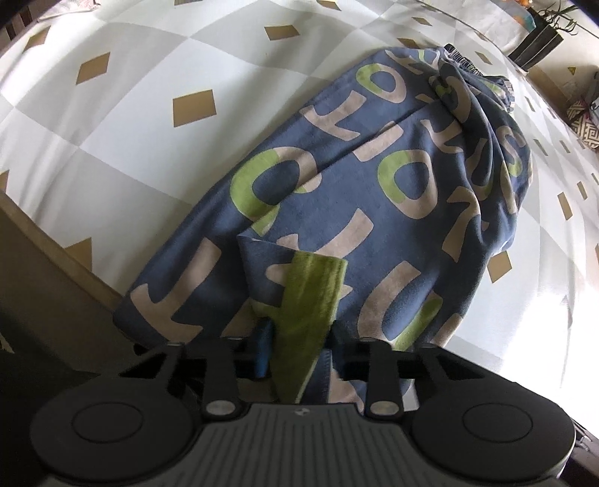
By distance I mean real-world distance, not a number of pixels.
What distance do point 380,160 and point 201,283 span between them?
175 millimetres

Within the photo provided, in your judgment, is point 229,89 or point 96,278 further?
point 229,89

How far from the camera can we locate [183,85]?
0.237 meters

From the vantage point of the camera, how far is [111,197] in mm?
196

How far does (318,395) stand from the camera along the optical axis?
141mm

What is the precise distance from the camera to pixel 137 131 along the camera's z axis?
0.707 feet

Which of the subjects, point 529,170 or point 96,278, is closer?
point 96,278

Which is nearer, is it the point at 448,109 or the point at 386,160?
the point at 386,160

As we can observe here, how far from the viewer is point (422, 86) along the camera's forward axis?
0.276 meters

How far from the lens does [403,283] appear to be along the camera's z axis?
0.631 feet

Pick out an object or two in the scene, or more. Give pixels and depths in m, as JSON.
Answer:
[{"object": "checked tablecloth", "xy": [142, 124], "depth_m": 0.219}]

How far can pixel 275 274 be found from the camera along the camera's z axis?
0.169 m

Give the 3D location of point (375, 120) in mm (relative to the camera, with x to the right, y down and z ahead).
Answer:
(71, -134, 237)

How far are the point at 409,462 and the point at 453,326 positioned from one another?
0.167 metres

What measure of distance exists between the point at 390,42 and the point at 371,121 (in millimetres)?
269

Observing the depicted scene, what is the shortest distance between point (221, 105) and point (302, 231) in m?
0.164

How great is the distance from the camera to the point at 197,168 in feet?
0.708

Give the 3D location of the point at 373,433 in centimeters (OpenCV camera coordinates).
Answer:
(1.7, 4.1, 5.5)
